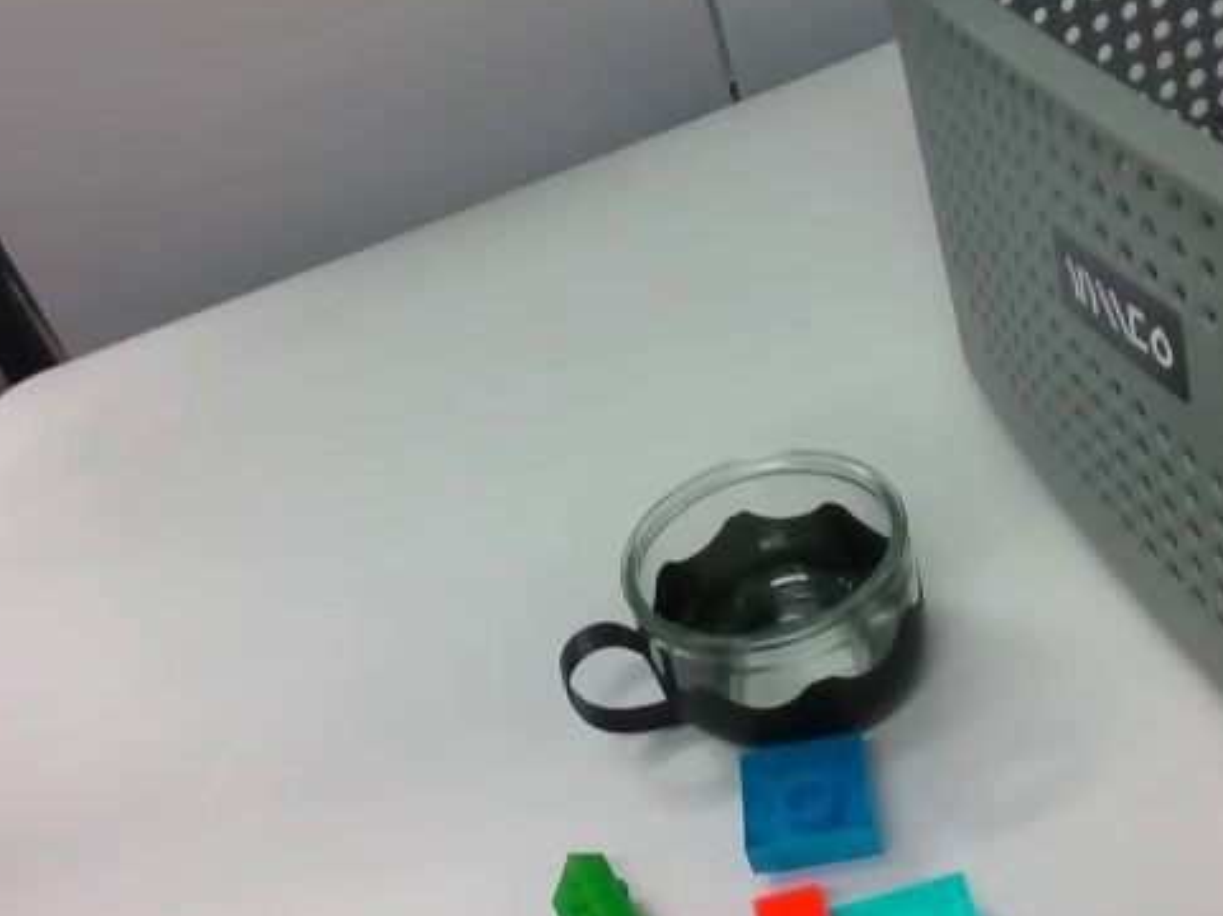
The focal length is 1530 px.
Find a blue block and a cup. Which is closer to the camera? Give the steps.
Blue block: pixel (809, 792), depth ≈ 37.5 cm
Cup: pixel (769, 581), depth ≈ 43.3 cm
Comparison: 37.5 < 43.3
Closer: blue block
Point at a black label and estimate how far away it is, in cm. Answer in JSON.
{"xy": [1137, 326], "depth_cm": 32.9}
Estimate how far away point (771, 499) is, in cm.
42.9
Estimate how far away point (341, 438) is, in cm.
58.6
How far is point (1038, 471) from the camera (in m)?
0.44
